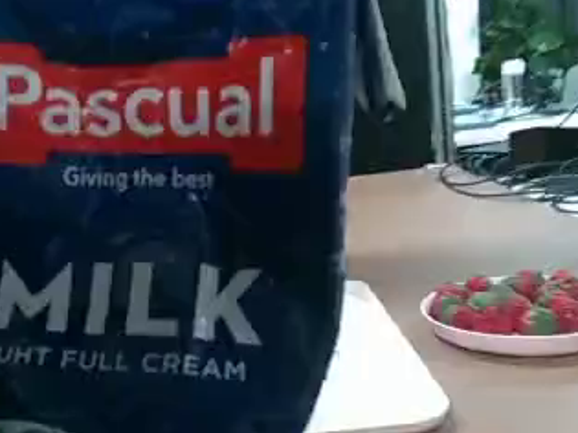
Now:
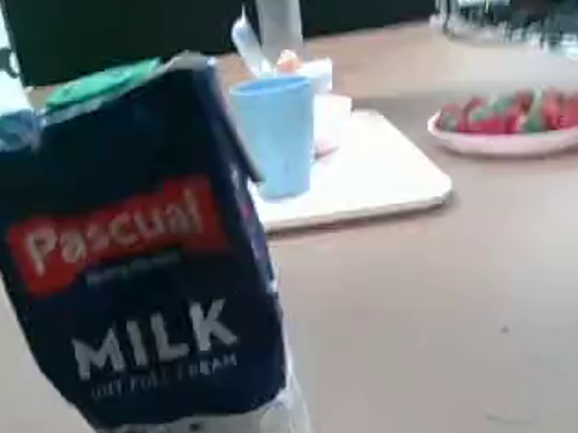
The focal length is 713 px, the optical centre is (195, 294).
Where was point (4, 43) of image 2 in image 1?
out of view
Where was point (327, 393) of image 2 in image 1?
out of view
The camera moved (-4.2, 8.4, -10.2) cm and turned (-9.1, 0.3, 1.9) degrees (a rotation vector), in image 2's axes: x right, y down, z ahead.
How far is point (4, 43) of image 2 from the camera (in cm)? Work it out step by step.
Match in image 1: out of view, so can't triangulate
Depth by eye ≈ 127.8 cm
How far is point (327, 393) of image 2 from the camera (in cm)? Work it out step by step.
Match in image 1: out of view, so can't triangulate
Depth by eye ≈ 38.2 cm
